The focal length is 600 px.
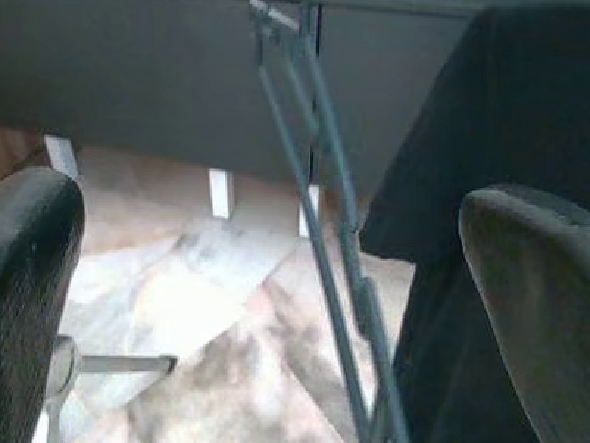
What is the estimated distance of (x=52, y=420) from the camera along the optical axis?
66.1cm

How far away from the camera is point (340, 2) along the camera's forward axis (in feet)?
2.635

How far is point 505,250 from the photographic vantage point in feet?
0.311

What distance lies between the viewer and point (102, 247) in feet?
3.897

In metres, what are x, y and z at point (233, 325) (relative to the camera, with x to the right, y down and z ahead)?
(-0.110, 0.184, 1.062)

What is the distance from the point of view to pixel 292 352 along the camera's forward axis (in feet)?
3.369

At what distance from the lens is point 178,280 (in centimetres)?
113.3

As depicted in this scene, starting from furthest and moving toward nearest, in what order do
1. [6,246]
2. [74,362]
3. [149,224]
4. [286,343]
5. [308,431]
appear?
[149,224] > [286,343] > [308,431] > [74,362] > [6,246]

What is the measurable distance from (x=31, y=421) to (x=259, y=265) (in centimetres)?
109.3

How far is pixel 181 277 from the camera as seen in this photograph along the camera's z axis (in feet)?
3.739

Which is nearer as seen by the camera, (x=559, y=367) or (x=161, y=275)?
(x=559, y=367)

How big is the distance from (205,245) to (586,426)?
114.7 centimetres

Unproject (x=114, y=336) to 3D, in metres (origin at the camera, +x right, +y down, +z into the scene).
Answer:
(-0.319, 0.202, 1.036)

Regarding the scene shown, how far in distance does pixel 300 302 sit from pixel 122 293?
333mm

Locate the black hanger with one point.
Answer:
[321,249]

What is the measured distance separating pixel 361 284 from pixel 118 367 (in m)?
0.633

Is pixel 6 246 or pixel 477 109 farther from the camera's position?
pixel 477 109

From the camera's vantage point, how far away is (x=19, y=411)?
0.236 ft
